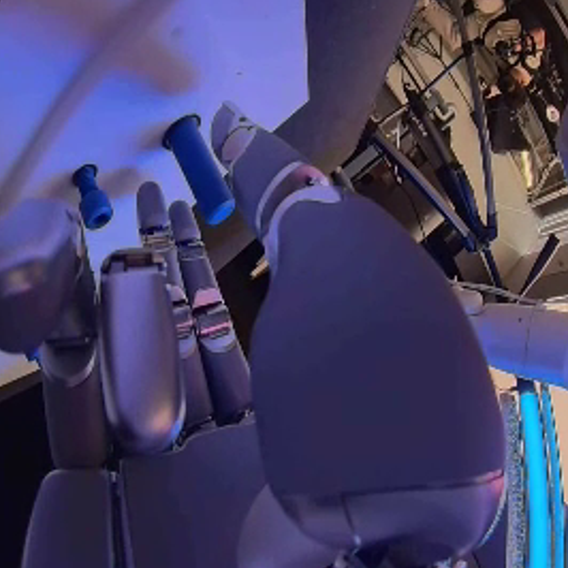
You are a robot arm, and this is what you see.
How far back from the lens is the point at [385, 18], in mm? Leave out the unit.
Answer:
187
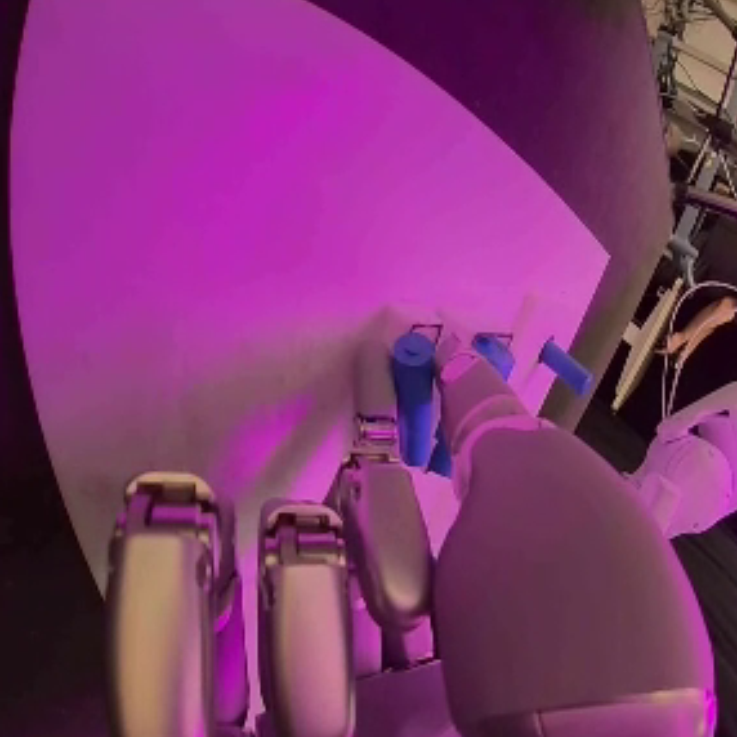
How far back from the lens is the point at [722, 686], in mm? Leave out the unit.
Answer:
658
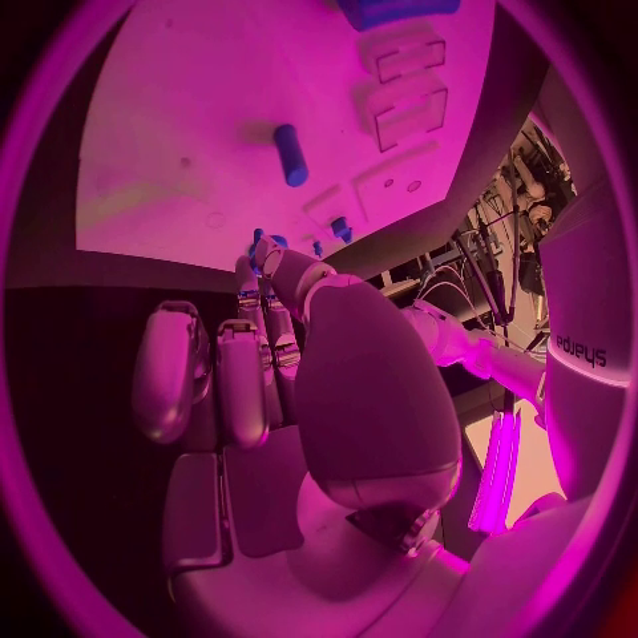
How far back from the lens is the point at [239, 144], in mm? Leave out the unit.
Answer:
104
